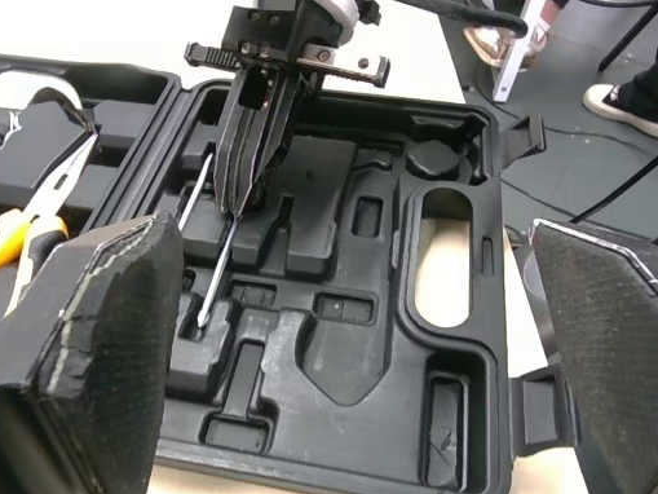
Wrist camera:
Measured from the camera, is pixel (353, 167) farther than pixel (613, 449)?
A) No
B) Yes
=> B
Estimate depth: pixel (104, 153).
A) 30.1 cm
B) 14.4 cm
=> A
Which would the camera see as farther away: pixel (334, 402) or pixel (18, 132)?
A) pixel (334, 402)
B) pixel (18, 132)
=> B
